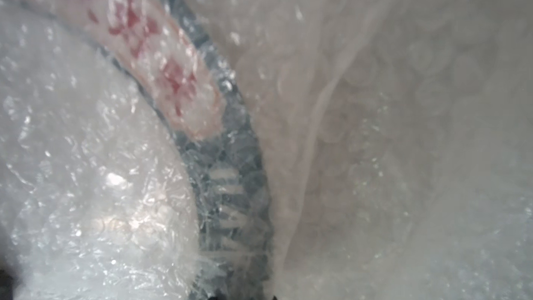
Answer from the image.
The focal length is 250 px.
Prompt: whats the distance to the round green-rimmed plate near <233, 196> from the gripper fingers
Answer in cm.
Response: around 3.6 cm

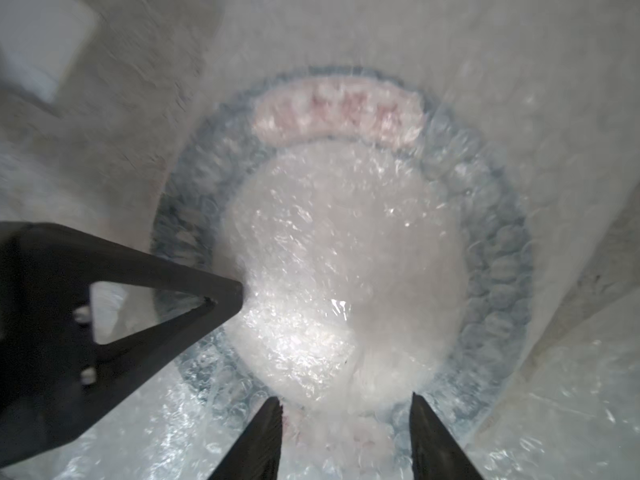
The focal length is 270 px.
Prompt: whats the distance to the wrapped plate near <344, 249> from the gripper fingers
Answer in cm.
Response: around 6.6 cm

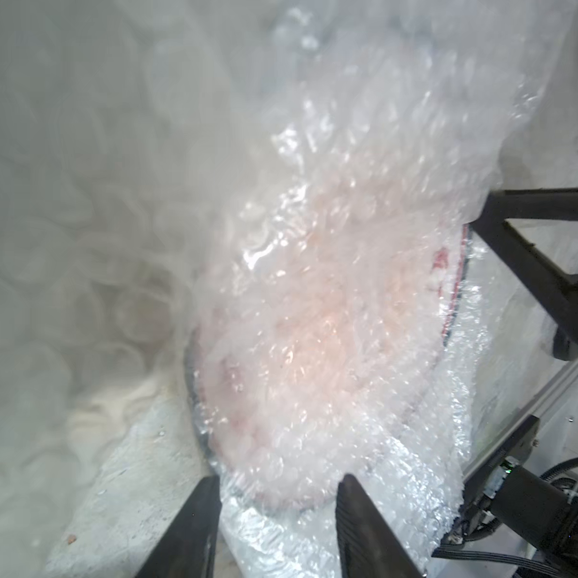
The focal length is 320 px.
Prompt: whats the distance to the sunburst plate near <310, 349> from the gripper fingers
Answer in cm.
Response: around 5.0 cm

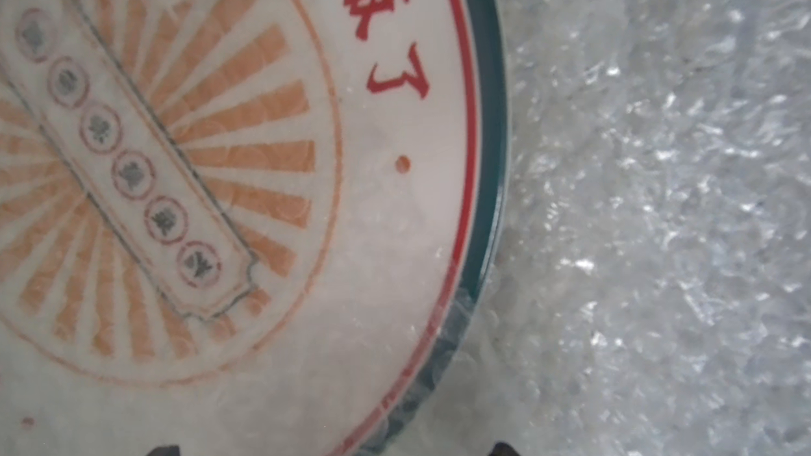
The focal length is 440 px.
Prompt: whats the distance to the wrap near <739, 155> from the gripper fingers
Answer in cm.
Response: around 9.7 cm

